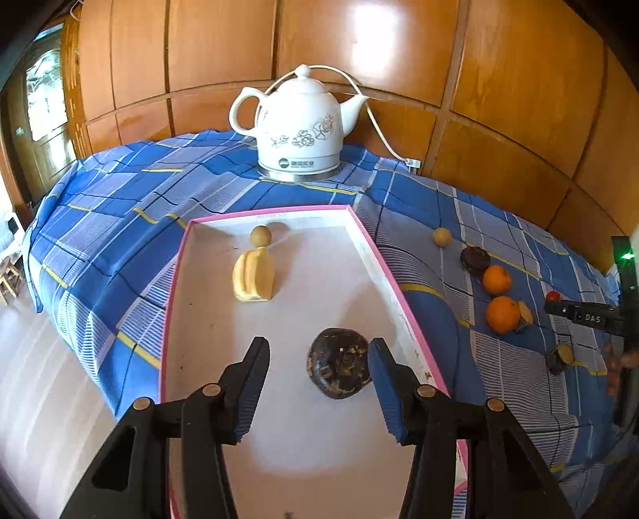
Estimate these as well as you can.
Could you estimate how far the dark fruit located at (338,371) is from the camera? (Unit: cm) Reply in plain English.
The z-distance from the camera to the dark fruit located at (338,371) is 14.9 centimeters.
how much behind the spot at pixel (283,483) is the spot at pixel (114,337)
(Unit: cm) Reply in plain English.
Subtracting the depth of the spot at pixel (283,483) from that of the spot at pixel (114,337) gives 5.3 centimeters.
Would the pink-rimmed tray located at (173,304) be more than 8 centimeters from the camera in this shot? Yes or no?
yes
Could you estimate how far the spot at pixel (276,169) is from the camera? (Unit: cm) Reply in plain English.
The spot at pixel (276,169) lies at roughly 37.0 centimeters from the camera.
